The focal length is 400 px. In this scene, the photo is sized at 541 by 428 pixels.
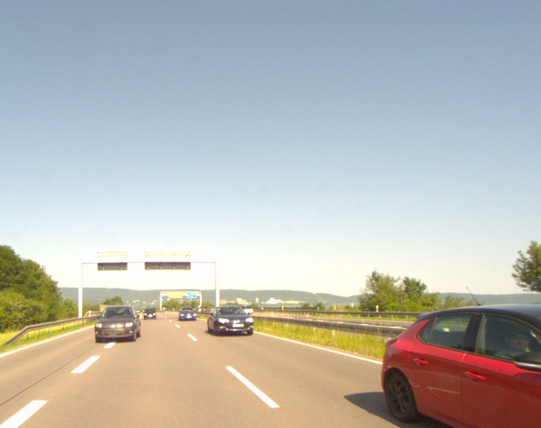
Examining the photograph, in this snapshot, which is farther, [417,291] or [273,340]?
[417,291]

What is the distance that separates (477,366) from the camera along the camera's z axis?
4.78 meters

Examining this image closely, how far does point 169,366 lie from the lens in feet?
33.0

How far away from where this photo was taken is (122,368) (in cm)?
972

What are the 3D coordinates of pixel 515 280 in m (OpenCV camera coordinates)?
(14.97, 4.69, 31.06)

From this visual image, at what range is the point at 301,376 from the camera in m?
8.86

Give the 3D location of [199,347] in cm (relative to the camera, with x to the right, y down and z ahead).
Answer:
(-262, 489, 1452)

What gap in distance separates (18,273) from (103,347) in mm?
31377

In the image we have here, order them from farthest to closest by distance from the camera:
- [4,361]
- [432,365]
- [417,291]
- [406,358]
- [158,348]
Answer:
[417,291], [158,348], [4,361], [406,358], [432,365]

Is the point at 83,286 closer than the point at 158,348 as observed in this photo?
No

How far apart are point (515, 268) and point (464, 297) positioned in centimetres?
1303

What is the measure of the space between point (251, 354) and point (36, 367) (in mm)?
6662

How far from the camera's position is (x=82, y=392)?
6.80 m

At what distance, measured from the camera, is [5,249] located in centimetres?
3704

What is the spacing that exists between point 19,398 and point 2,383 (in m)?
1.98

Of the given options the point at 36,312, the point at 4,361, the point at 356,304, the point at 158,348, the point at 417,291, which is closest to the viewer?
the point at 4,361

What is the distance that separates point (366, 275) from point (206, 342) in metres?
38.0

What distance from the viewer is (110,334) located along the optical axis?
1558 cm

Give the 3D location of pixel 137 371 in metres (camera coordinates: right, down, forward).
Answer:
(-3.30, 3.85, 9.23)

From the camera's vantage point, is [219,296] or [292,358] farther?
[219,296]

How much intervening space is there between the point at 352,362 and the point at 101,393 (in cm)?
451

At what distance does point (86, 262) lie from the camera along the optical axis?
4135cm

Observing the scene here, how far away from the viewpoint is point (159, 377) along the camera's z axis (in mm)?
8553
